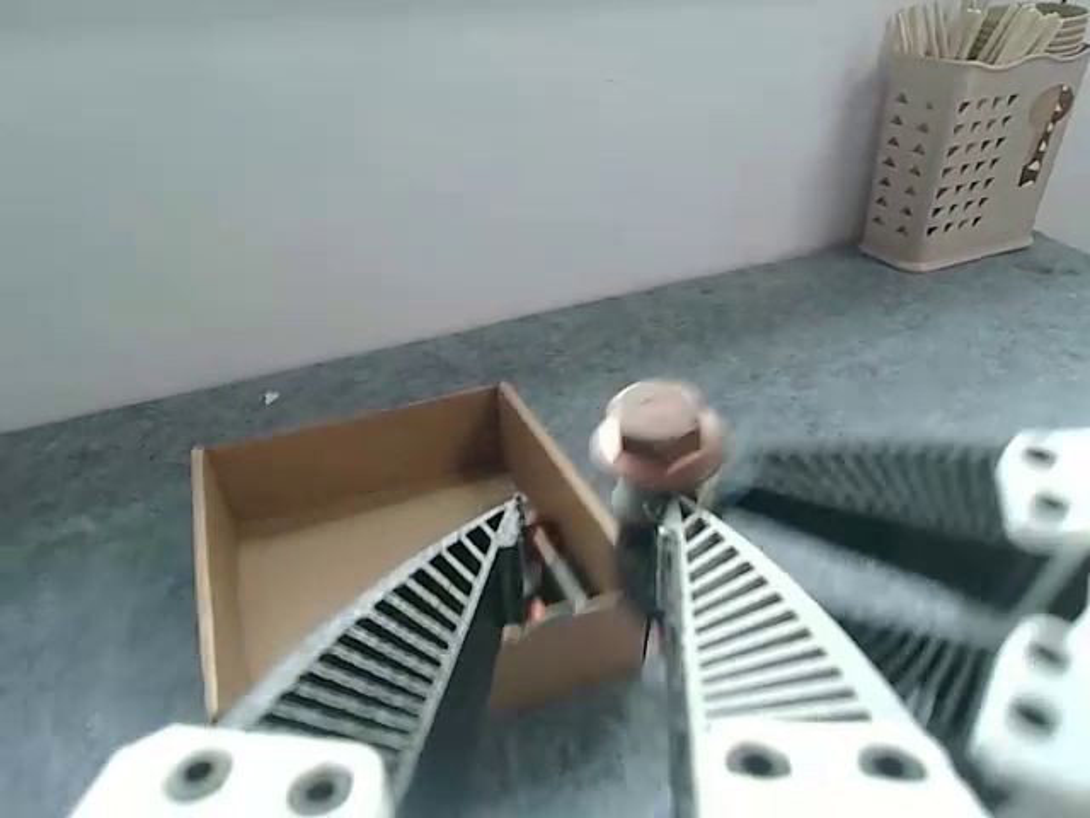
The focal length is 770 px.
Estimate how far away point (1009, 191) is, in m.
0.609
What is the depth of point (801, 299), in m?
0.555
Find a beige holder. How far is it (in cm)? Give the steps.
Location: (968, 147)
Edges: (957, 262), (988, 65)
Apparent span = √((988 − 957)² + (262 − 65)²) = 199 px
Real span ≈ 15.2 cm
Distance = focal length × real span / apparent span = 770 × 15.2 / 199 = 58.8 cm
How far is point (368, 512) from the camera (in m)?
0.358
